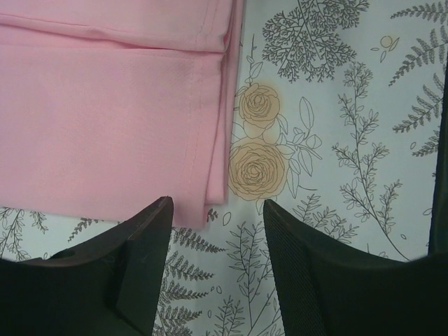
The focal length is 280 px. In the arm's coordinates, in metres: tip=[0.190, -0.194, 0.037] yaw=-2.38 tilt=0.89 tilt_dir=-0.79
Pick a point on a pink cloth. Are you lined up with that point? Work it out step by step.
Pink cloth: at (117, 87)
Spot straight below the gripper: (217, 200)
Error right in the picture ≈ -0.065 m
Error up in the picture ≈ 0.073 m
Picture right, in the arm's axes = (cos(yaw), sin(yaw)) = (cos(-2.38), sin(-2.38)) = (-0.724, -0.690)
Picture up, in the arm's axes = (-sin(yaw), cos(yaw)) = (0.690, -0.724)
Move = error right * picture right + error up * picture up = -0.065 * (-0.724, -0.690) + 0.073 * (0.690, -0.724) = (0.097, -0.008) m
Goal = tip + move = (0.190, -0.194) + (0.097, -0.008) = (0.287, -0.202) m
Length of the move = sqrt(0.097^2 + (-0.008)^2) = 0.097 m
Lined up (within 0.02 m)? 0.097 >= 0.02, so no
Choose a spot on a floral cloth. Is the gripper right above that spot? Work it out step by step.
Floral cloth: at (338, 106)
Spot straight below the gripper: (217, 200)
Error right in the picture ≈ 0.077 m
Error up in the picture ≈ 0.059 m
Picture right, in the arm's axes = (cos(yaw), sin(yaw)) = (cos(-2.38), sin(-2.38)) = (-0.724, -0.690)
Picture up, in the arm's axes = (-sin(yaw), cos(yaw)) = (0.690, -0.724)
Move = error right * picture right + error up * picture up = 0.077 * (-0.724, -0.690) + 0.059 * (0.690, -0.724) = (-0.015, -0.096) m
Goal = tip + move = (0.190, -0.194) + (-0.015, -0.096) = (0.175, -0.290) m
Length of the move = sqrt((-0.015)^2 + (-0.096)^2) = 0.097 m
Lined up (within 0.02 m)? 0.097 >= 0.02, so no
